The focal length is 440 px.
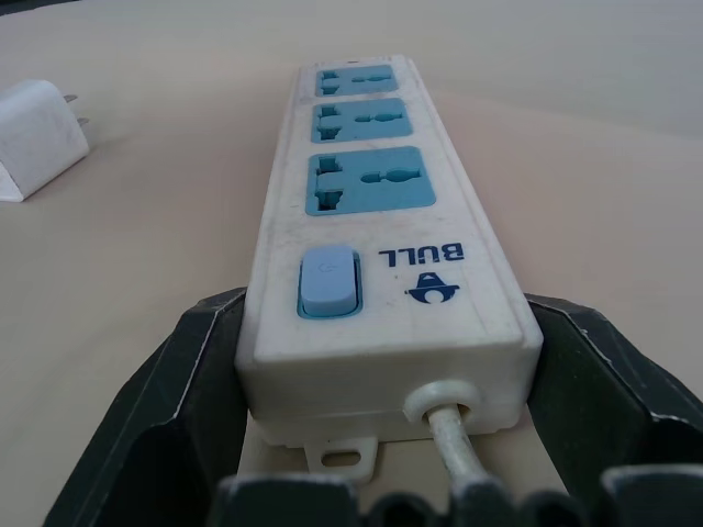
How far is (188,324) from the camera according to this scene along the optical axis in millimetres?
75

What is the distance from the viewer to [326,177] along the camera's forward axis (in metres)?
0.12

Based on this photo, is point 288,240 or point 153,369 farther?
point 288,240

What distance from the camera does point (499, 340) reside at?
7.5 centimetres

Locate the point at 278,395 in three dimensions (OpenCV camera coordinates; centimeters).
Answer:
(-1.3, 2.5, 8.2)

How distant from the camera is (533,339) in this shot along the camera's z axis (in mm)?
76

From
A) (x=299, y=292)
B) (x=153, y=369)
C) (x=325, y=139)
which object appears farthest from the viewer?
(x=325, y=139)

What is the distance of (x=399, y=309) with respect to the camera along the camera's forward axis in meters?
0.08

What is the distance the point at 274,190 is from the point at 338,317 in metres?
0.05

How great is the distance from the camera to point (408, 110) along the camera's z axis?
15.2 cm

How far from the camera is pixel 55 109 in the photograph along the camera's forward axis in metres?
0.20

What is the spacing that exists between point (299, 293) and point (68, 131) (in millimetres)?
182

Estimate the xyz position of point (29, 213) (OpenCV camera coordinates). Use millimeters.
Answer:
(-132, -21, 178)

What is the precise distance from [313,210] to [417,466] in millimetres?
64

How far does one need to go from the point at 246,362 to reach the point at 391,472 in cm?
4.2

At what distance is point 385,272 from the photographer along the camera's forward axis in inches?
3.56

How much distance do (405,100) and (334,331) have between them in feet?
0.36

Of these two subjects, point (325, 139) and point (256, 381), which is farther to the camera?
point (325, 139)

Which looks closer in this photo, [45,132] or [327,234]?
[327,234]

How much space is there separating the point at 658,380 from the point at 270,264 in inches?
2.84

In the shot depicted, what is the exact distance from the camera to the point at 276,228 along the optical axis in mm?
106

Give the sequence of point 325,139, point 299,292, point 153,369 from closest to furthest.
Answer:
point 153,369 < point 299,292 < point 325,139

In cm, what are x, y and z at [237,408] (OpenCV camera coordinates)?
(-1.9, 2.6, 7.8)
